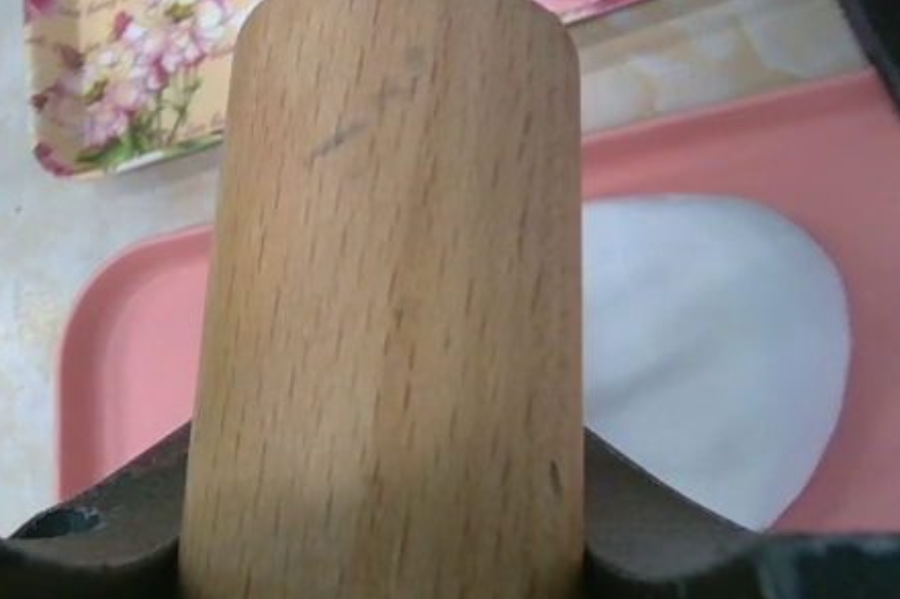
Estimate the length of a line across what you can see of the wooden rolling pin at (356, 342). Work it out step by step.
Real size ≈ 3.4 cm
Edge pixels: (203, 342), (579, 342)
Apparent size = 579 - 203 = 376 px
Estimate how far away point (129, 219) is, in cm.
27.8
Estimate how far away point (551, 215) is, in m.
0.081
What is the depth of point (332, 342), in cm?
7.1
